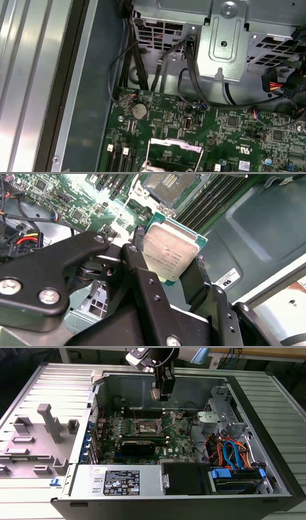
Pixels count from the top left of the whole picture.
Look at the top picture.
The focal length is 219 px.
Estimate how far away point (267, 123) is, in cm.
28.3
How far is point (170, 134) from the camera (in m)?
0.29
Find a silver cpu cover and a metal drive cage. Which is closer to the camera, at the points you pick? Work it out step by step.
Silver cpu cover: at (176, 144), depth: about 28.0 cm
Metal drive cage: at (224, 31), depth: about 21.5 cm
Comparison: 21.5 < 28.0
Answer: metal drive cage
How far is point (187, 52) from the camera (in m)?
0.23
